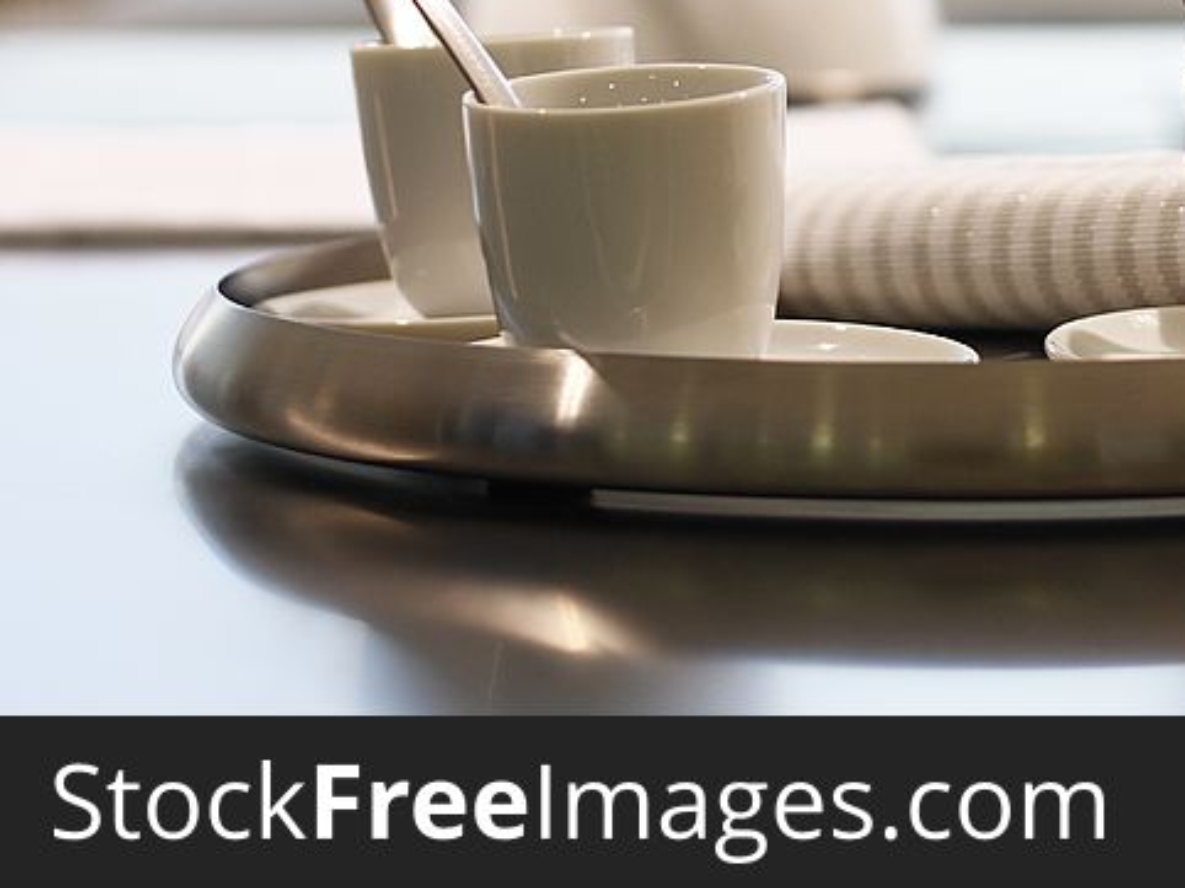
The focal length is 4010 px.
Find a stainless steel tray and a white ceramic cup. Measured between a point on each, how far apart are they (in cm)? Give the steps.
Stainless steel tray: at (974, 412), depth: about 74.9 cm
White ceramic cup: at (635, 207), depth: about 77.5 cm
Offset in the image plane: about 7.6 cm
Depth offset = 77.5 - 74.9 = 2.6 cm
Distance = sqrt(offset in the image plane^2 + depth offset^2) = sqrt(7.6^2 + 2.6^2) = 8.0 cm
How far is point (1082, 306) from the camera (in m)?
0.878
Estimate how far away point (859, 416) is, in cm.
74.9
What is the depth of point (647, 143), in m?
0.773
